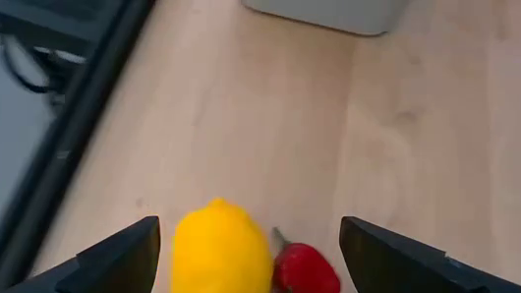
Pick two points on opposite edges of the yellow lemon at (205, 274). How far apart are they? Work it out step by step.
Physical size ≈ 4.2 cm
Endpoints: (171, 272), (270, 279)
Apparent size = √((270 − 171)² + (279 − 272)²) = 99 px
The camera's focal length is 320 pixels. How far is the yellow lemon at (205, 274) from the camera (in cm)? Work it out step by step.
Depth = focal length × physical size / apparent size = 320 × 4.2 / 99 = 13.6 cm
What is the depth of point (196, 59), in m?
0.227
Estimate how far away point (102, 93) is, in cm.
20.8
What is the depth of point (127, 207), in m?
0.189
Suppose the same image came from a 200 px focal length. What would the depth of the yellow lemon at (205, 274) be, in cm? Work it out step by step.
Depth = focal length × physical size / apparent size = 200 × 4.2 / 99 = 8.5 cm
